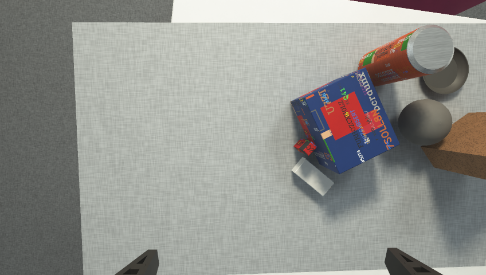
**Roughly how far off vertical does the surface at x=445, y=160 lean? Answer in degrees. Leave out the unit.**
0

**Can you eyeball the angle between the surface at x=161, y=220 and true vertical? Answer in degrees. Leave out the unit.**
90

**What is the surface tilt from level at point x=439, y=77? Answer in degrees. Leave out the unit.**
0

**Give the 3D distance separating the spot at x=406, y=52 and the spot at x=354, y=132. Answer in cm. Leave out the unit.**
10.6

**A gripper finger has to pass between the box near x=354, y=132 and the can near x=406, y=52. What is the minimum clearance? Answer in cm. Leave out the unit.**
2.5

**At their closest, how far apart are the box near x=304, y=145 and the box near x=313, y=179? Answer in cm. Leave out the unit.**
1.1

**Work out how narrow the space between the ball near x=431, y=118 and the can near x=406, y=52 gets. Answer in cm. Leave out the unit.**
4.1

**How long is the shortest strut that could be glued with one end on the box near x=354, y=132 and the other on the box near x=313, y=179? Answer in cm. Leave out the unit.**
0.8

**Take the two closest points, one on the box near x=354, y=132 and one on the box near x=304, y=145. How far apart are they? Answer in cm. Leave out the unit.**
0.5

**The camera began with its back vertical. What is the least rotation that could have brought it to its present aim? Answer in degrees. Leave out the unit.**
86

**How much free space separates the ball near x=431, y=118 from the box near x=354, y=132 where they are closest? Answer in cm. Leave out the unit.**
3.6

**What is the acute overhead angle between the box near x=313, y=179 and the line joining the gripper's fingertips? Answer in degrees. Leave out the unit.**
40

